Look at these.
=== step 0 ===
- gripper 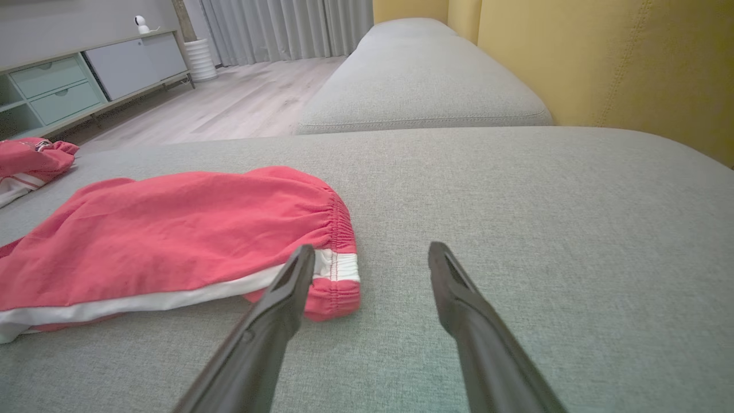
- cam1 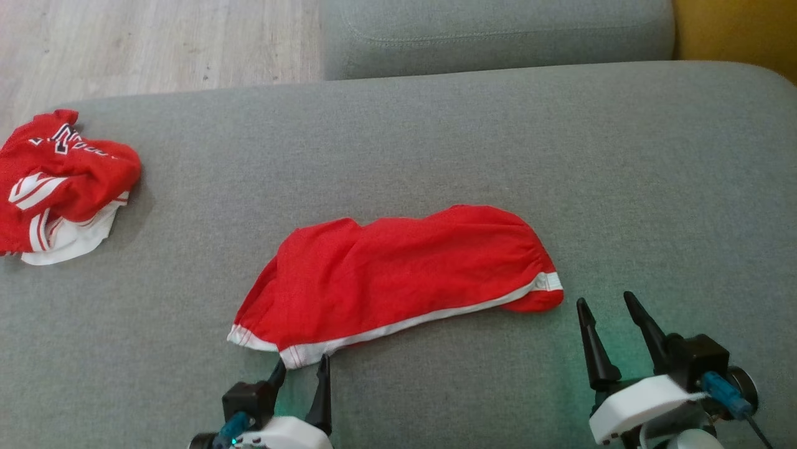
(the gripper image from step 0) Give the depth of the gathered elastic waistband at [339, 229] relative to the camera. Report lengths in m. 0.187 m
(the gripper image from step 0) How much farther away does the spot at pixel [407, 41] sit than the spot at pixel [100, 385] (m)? 0.981 m
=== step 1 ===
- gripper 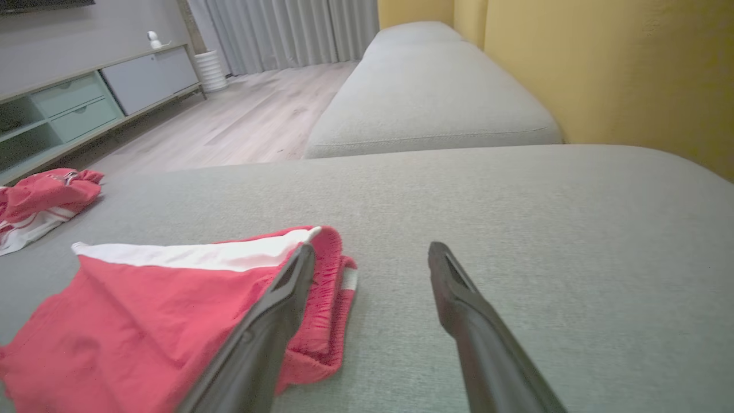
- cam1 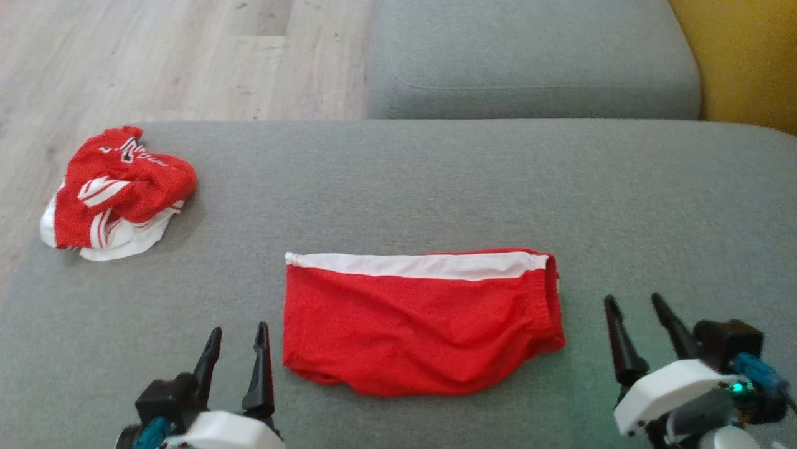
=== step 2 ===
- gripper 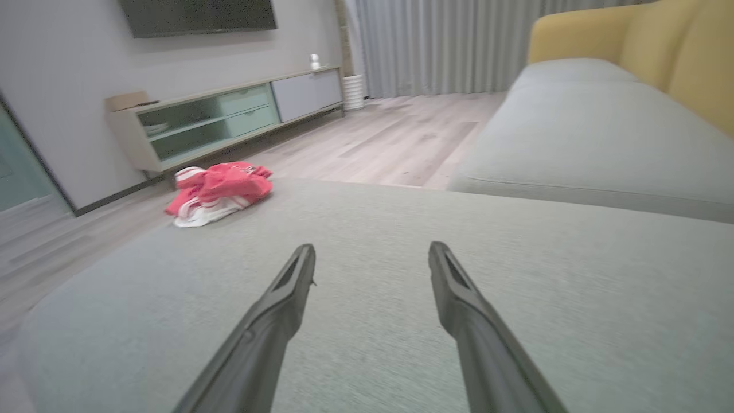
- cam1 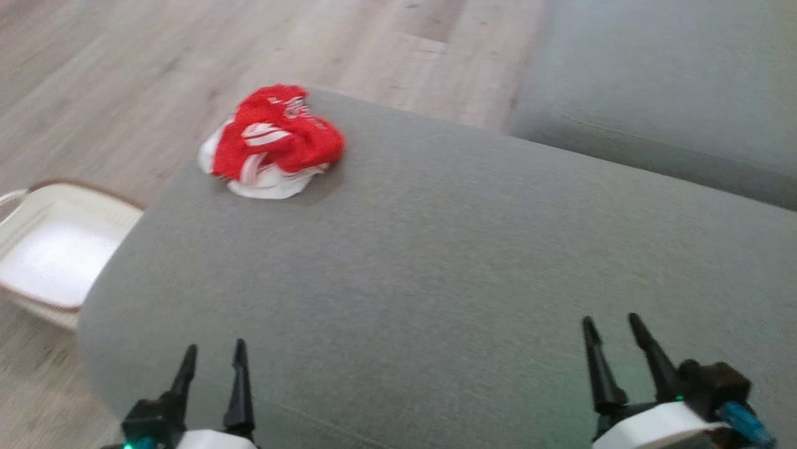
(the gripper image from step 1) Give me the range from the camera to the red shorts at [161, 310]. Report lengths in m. 0.220 m
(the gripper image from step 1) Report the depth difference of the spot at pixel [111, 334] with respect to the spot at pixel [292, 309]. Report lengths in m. 0.128 m
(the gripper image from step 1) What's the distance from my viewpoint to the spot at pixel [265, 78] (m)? 3.239 m
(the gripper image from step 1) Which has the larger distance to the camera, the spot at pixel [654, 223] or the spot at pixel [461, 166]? The spot at pixel [461, 166]
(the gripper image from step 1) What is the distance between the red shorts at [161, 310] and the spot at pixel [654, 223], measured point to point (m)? 0.439 m
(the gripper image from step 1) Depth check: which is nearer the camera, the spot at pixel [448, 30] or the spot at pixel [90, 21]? The spot at pixel [448, 30]
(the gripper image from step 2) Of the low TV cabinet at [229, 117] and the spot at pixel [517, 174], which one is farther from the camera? The low TV cabinet at [229, 117]
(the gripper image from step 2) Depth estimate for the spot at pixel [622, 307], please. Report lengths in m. 0.211 m
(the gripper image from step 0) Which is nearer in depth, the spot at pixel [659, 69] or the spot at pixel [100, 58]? The spot at pixel [659, 69]
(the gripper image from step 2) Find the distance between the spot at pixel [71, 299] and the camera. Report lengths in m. 0.362 m
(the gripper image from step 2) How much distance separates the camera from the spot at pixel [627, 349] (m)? 0.184 m
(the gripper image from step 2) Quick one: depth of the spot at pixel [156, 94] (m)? 1.871 m
